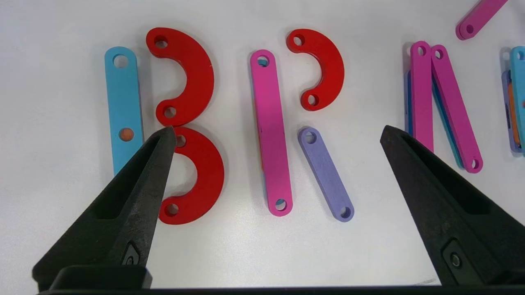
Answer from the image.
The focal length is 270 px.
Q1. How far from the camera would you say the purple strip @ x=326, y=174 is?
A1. ~22.2cm

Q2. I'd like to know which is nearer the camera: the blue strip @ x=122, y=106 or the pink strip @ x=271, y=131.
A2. the blue strip

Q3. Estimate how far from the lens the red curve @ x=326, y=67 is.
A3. ~22.3cm

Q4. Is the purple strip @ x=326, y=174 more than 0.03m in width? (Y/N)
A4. N

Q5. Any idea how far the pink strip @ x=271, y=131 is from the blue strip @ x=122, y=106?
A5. ~10.8cm

